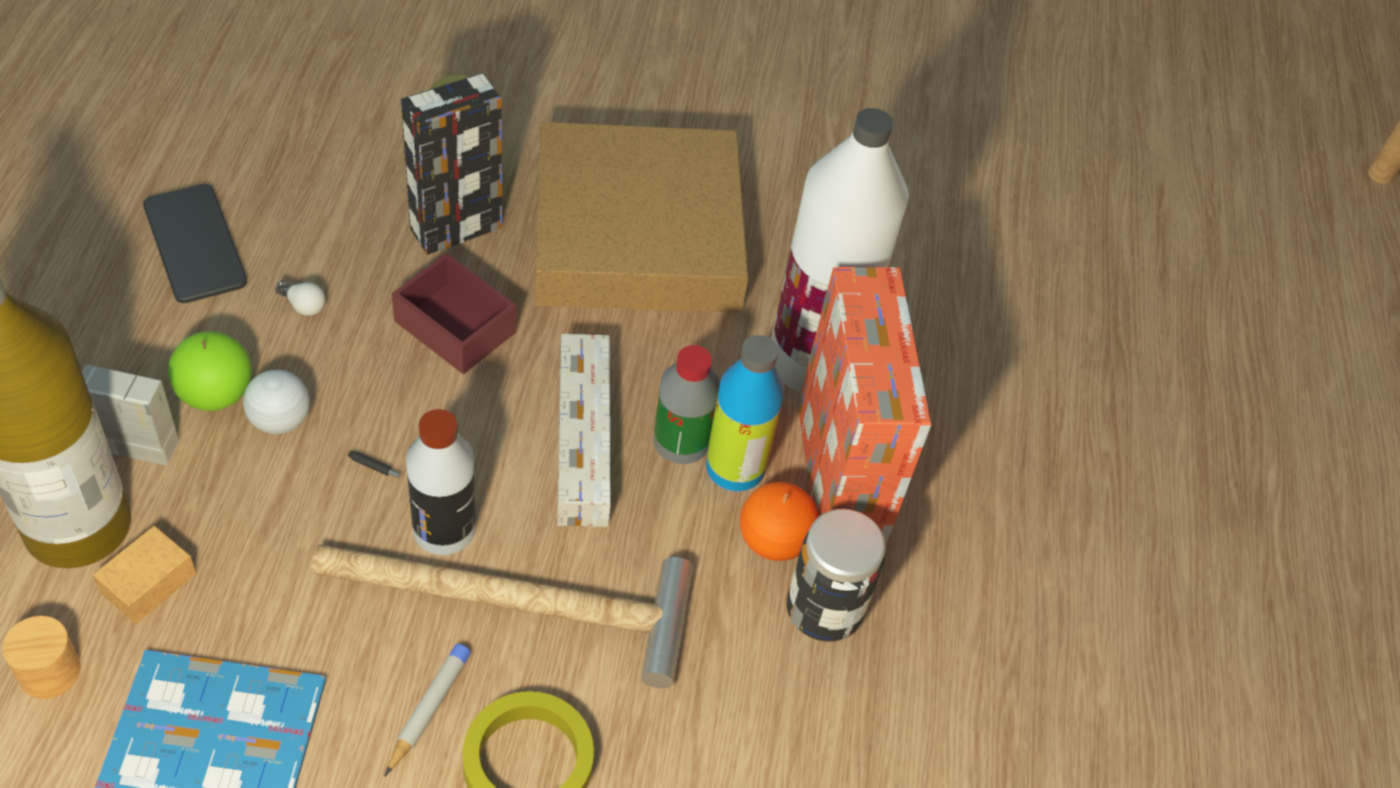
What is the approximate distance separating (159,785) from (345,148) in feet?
2.290

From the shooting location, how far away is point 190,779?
1.177 metres

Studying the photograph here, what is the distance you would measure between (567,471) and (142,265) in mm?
479

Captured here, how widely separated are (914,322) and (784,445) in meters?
0.208

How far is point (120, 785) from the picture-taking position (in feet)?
3.835

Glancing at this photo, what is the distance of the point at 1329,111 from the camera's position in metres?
1.792

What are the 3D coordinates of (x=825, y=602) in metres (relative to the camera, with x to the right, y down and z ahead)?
(0.102, 0.169, 1.257)

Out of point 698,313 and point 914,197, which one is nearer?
point 698,313

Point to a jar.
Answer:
[835, 575]

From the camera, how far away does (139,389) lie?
50.73 inches

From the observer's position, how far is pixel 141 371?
1.409m

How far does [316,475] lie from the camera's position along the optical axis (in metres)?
1.361

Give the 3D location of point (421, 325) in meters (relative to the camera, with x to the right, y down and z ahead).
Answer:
(-0.258, -0.063, 1.439)

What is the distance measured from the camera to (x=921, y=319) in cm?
154.0

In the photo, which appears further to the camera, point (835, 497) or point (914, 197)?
point (914, 197)

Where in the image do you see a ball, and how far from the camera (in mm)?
[276, 401], 1342 mm

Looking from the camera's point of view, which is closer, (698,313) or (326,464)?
(326,464)

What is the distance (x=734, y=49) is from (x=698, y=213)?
1.034 ft

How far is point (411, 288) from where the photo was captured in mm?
1454
